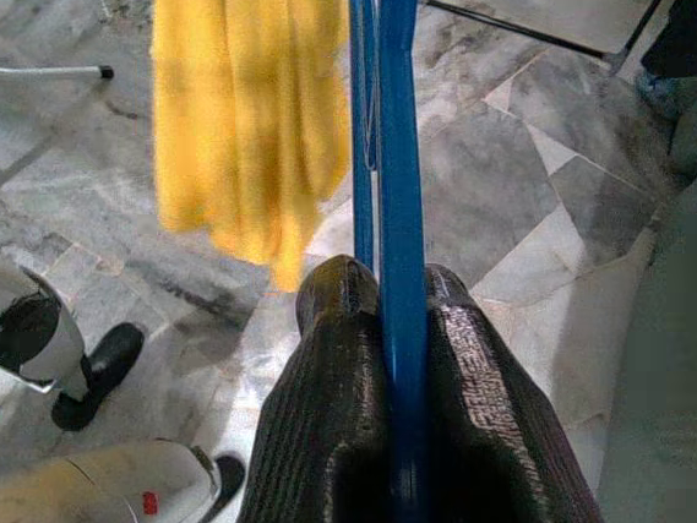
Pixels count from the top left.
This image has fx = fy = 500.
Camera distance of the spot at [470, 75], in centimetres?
around 119.0 cm
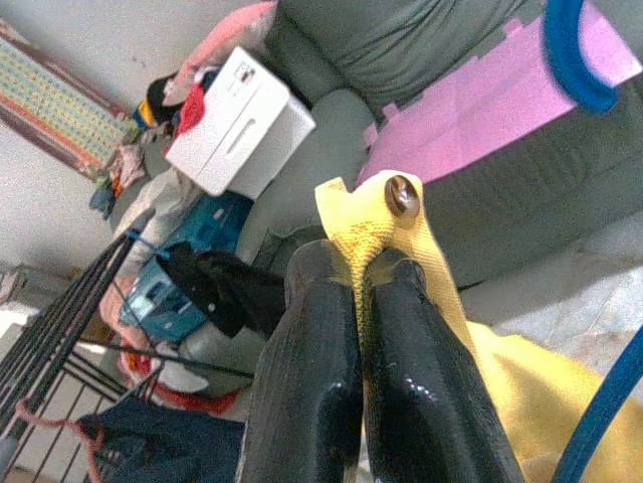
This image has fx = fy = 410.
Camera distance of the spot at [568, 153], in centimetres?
around 71.7 cm
